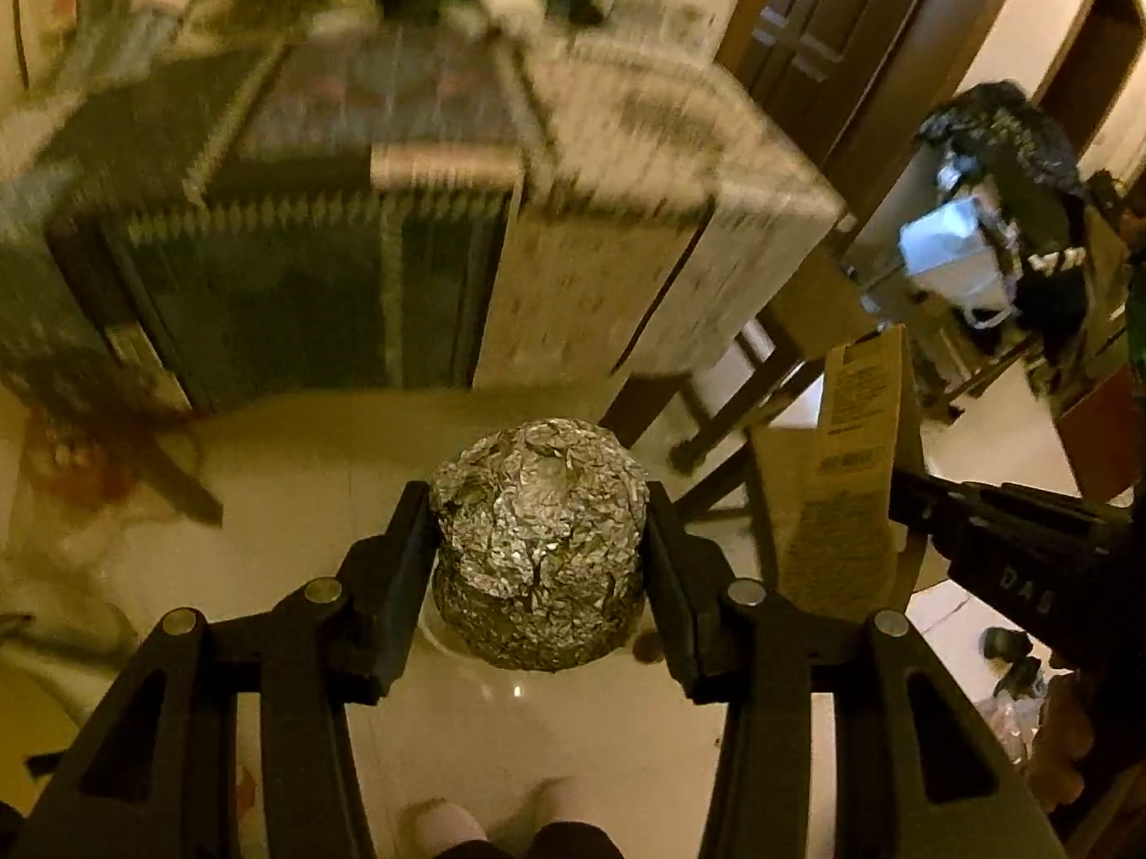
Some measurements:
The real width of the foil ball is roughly 4.2 cm.
